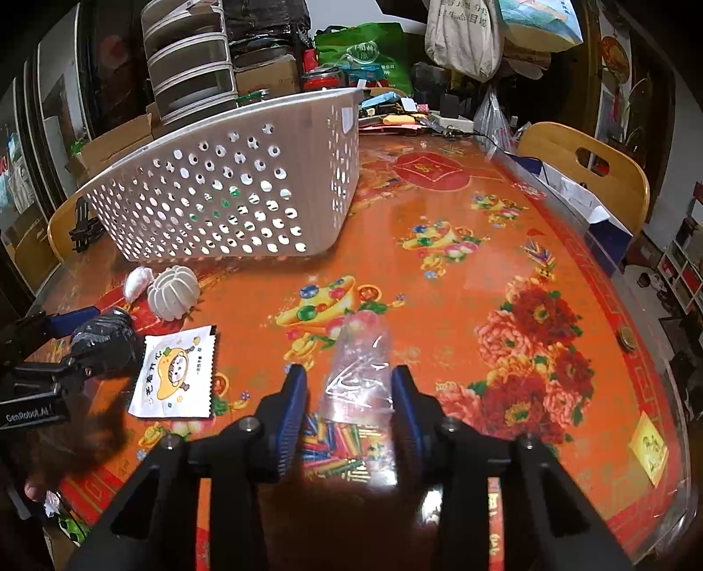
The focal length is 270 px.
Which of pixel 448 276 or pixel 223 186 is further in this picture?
pixel 448 276

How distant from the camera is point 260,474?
0.212 feet

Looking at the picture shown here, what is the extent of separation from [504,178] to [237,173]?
0.368 m

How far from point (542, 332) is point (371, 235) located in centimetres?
16.0

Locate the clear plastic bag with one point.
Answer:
[358, 374]

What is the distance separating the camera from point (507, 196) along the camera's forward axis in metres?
0.283

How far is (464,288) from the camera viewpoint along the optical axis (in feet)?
0.593

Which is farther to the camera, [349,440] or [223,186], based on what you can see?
[223,186]

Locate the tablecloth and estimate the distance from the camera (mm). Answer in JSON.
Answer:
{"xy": [439, 211], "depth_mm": 257}

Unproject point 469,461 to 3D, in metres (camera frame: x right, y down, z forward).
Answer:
(0.034, 0.044, 0.060)

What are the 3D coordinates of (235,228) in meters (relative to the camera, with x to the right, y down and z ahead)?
(-0.084, -0.055, 0.184)

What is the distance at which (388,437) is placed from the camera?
0.390ft

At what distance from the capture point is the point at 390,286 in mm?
188

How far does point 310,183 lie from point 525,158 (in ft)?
1.946

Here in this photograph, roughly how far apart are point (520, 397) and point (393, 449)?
0.076 m

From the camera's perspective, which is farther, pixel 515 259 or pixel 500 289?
pixel 515 259

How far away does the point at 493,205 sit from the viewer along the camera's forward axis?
26.4 centimetres

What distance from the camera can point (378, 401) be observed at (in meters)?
0.131

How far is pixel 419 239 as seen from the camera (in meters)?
0.224
